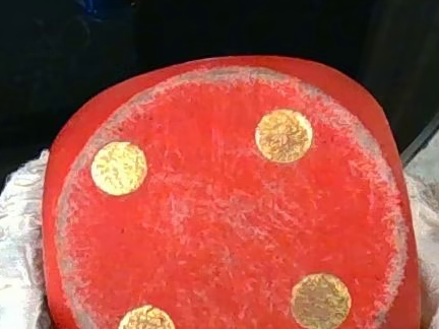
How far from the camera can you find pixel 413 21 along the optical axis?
39.0 cm

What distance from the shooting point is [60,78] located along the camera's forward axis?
0.365m

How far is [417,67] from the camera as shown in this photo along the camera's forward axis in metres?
0.373

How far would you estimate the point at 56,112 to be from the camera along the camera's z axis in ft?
1.158

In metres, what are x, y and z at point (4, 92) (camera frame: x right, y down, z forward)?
(-0.121, -0.040, 0.360)

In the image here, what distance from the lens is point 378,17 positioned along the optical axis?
1.284 feet

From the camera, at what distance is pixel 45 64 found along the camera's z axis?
370 millimetres

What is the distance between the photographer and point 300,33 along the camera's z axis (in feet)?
1.261

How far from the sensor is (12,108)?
0.354 m

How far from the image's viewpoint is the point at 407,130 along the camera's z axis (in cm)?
35.0
